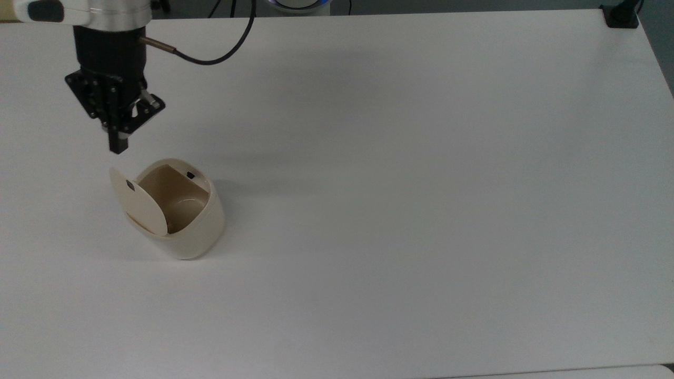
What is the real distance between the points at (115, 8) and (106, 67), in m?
0.070
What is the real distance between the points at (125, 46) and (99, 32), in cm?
3.2
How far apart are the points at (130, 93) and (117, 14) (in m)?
0.101
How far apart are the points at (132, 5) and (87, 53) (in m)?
0.078
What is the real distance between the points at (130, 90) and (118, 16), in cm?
9.6
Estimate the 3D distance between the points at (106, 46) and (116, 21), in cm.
3.3
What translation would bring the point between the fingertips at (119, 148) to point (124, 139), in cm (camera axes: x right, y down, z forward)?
1.6, -1.1, -2.0
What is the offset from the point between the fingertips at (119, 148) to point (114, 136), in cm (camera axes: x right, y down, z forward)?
0.6, -1.3, -2.6
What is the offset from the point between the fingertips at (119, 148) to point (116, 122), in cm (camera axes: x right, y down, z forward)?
1.7, -2.8, -4.3
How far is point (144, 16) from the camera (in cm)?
50.4
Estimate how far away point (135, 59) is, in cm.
52.8
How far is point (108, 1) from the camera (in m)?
0.466
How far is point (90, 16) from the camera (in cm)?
47.3
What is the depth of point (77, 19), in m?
0.471
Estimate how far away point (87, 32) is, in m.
0.498
